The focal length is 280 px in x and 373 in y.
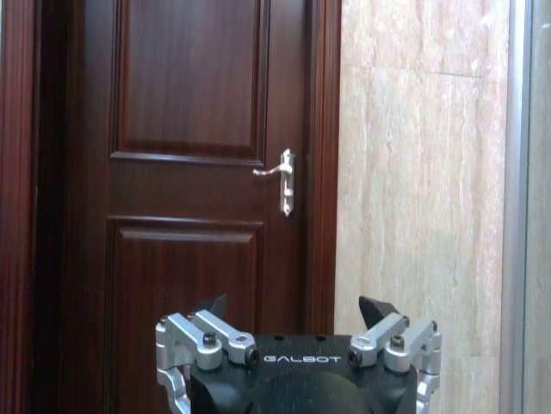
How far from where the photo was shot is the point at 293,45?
844 mm

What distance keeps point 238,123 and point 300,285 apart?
398 millimetres

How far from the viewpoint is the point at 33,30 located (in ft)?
2.19

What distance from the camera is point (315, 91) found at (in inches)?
29.75

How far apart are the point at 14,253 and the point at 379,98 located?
3.121 feet

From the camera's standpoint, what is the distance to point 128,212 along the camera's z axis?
0.80m

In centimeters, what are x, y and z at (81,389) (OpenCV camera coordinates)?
(-54.9, 37.2, 78.3)

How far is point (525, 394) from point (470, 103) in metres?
0.60

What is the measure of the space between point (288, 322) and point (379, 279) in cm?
27.6

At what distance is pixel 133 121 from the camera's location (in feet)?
2.62

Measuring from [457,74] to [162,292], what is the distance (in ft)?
3.14

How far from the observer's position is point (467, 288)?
0.78m

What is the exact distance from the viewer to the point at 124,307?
795 millimetres

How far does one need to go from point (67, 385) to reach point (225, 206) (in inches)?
22.44

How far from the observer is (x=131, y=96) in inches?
31.41

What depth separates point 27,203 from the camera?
26.20 inches

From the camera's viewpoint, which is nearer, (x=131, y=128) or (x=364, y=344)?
(x=364, y=344)

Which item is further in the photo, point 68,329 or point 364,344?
point 68,329

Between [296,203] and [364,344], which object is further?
[296,203]

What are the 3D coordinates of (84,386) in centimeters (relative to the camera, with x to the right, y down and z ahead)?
(-54.0, 36.7, 78.4)

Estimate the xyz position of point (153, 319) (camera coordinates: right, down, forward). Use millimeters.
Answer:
(-356, 232, 803)
